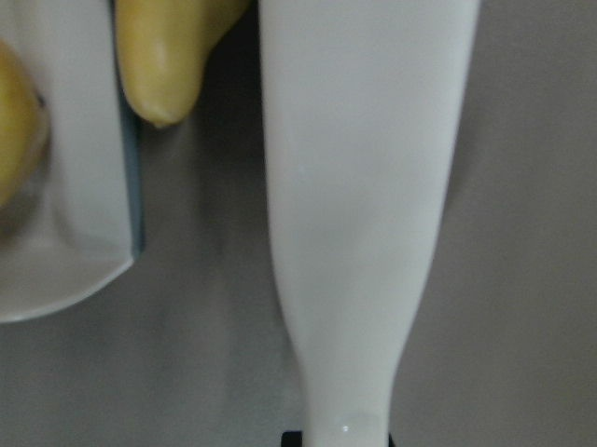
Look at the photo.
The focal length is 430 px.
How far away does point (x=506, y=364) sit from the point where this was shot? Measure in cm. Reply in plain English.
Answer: Seen from the camera, point (x=506, y=364) lies at a depth of 18.4 cm.
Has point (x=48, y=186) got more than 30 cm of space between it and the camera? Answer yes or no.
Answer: No.
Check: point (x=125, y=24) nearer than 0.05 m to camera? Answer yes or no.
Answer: No.
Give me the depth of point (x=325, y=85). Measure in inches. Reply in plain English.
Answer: Relative to the camera, point (x=325, y=85) sits at a depth of 3.5 in.
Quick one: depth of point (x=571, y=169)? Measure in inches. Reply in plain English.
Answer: Looking through the camera, point (x=571, y=169) is about 5.9 in away.
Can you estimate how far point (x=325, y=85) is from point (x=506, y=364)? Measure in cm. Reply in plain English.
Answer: A straight line from point (x=506, y=364) to point (x=325, y=85) would be 15.4 cm long.
